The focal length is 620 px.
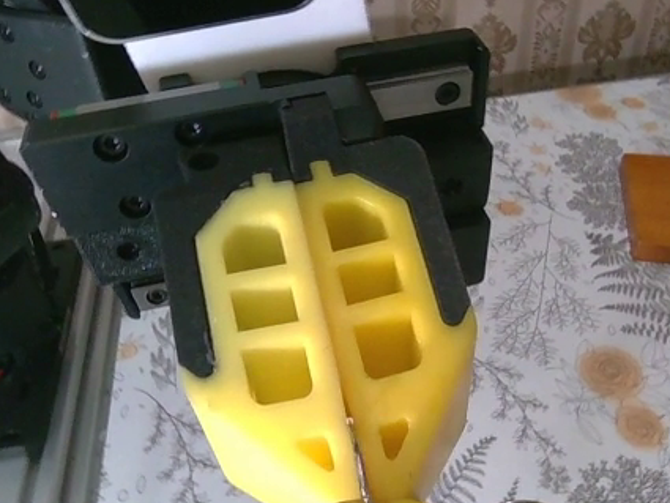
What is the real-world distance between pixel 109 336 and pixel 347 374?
387 millimetres

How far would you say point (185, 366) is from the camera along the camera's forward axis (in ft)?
0.332

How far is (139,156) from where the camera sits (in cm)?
13.0

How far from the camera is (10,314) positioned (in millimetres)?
391

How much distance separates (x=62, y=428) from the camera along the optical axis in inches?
15.38

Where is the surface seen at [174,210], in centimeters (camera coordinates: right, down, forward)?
(-3.0, -0.7, 11.6)

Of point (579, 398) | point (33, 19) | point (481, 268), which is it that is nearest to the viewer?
point (481, 268)

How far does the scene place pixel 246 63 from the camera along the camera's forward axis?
0.144 metres

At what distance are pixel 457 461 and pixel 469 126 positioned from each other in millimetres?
246

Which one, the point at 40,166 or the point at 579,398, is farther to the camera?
the point at 579,398

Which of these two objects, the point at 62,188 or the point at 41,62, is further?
the point at 41,62

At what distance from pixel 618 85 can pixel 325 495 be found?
0.668 metres

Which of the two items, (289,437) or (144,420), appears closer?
(289,437)

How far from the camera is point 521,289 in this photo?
1.448ft

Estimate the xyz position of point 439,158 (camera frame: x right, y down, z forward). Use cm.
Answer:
(2.6, -2.3, 15.2)

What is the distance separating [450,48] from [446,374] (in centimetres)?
7.9

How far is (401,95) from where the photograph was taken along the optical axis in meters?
0.143

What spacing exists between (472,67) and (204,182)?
69 millimetres

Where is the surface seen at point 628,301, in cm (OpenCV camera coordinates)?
(20.8, 3.5, 42.2)

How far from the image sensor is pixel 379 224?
0.381ft

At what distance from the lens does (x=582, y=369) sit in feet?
1.256

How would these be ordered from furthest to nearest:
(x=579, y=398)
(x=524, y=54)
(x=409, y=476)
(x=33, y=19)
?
(x=524, y=54) > (x=579, y=398) > (x=33, y=19) > (x=409, y=476)

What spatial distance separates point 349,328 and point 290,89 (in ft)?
0.185
